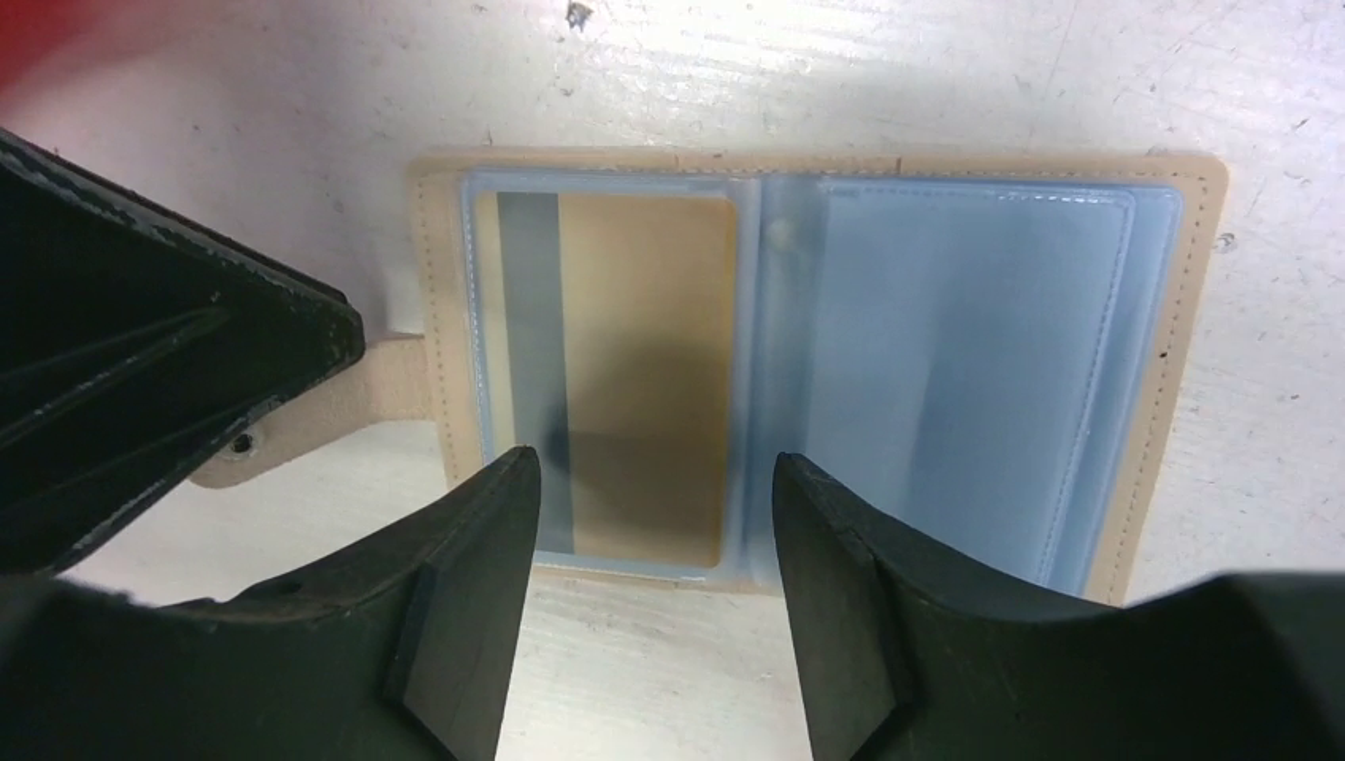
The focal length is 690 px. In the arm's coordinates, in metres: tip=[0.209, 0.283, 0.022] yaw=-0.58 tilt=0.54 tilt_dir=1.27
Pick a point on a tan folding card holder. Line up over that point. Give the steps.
Tan folding card holder: pixel (898, 316)
Spot straight below the gripper: (661, 442)
Offset right in the image ≈ 0.049 m
Offset up in the image ≈ 0.032 m
Image right, in the arm's axes = (cos(yaw), sin(yaw)) = (cos(-0.58), sin(-0.58)) = (0.836, -0.548)
Image up, in the arm's axes = (-sin(yaw), cos(yaw)) = (0.548, 0.836)
Move = offset right × image right + offset up × image up = 0.049 × (0.836, -0.548) + 0.032 × (0.548, 0.836) = (0.059, 0.000) m
New position = tip + move = (0.209, 0.283) + (0.059, 0.000) = (0.268, 0.283) m
Length of the move = √(0.059² + 0.000²) = 0.059 m
Lined up to begin with (within 0.02 m)? 0.059 ≥ 0.02, so no
